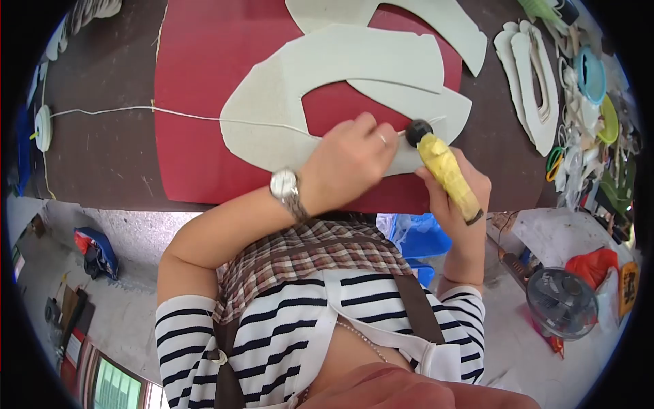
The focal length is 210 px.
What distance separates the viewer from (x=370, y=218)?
507 mm

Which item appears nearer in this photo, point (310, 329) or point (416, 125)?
point (310, 329)

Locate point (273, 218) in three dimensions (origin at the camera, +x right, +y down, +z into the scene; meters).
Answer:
(-0.058, 0.017, 0.217)

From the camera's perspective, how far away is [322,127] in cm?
23.0

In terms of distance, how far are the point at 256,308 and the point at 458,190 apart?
209mm

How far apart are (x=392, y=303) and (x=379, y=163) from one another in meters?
0.148

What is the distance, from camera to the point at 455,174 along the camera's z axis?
0.519 ft

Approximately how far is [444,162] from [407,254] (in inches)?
54.89

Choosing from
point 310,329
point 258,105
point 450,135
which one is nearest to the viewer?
point 310,329

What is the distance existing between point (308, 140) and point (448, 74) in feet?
0.673

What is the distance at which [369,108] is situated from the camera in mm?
223

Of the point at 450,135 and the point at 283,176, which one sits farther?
the point at 450,135

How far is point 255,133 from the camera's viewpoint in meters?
0.223

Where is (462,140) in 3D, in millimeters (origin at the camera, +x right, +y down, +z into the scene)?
(208, -95, 268)

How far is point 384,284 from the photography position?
214 millimetres

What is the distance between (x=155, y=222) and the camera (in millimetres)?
988

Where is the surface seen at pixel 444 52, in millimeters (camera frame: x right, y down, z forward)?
(150, -193, 188)

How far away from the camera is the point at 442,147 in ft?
0.543

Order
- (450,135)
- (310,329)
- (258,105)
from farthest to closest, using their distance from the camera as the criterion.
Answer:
(450,135)
(258,105)
(310,329)

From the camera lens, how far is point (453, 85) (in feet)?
0.696

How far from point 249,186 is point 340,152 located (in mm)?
132

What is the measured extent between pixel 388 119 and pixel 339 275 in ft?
0.619
